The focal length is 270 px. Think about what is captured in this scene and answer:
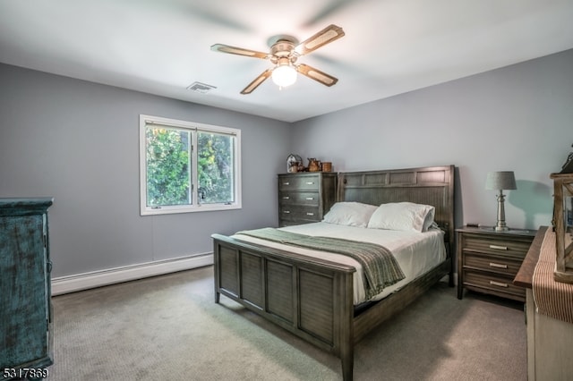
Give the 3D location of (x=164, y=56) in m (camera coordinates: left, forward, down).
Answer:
(1.23, 2.76, -1.34)

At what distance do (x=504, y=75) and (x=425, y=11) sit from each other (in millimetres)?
1757

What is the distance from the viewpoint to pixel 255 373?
6.04 feet

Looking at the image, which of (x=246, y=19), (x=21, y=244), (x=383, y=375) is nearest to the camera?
(x=21, y=244)

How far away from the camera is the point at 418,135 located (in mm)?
3814

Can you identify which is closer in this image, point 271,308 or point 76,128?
point 271,308

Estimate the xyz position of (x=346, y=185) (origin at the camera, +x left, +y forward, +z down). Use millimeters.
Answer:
(-989, 4500, -81)

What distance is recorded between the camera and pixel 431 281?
296cm

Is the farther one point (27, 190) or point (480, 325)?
point (27, 190)

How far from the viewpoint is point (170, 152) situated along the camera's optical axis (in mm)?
4105

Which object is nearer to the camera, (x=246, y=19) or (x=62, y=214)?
(x=246, y=19)

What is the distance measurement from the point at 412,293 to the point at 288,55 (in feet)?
8.02

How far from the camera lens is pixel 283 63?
2.43m

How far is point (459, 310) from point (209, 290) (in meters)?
2.69

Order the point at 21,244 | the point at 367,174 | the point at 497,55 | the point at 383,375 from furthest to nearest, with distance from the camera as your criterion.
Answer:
the point at 367,174
the point at 497,55
the point at 383,375
the point at 21,244

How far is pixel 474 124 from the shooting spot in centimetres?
334

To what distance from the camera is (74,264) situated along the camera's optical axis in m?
3.29

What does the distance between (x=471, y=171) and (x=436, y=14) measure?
2.01 metres

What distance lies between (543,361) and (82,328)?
3.19m

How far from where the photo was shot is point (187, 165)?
14.0ft

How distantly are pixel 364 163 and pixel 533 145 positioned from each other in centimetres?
202

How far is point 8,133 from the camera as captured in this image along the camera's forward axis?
292cm

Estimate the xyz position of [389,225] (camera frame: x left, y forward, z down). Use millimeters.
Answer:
(-1245, 3311, 426)
